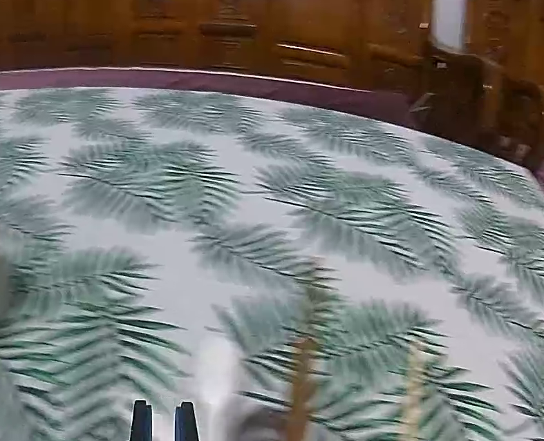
The 3D distance between the leaf-print tablecloth @ (231, 206) and the point at (341, 28) comes to 39.6 inches.
The leaf-print tablecloth @ (231, 206) sits 14.8 inches from the camera.
The point at (252, 91) is at a depth of 42.2 inches.
In camera coordinates, the point at (481, 217) has a depth of 17.4 inches.
The direct distance between the point at (481, 217) and the point at (124, 115) works out to 18.2 inches.
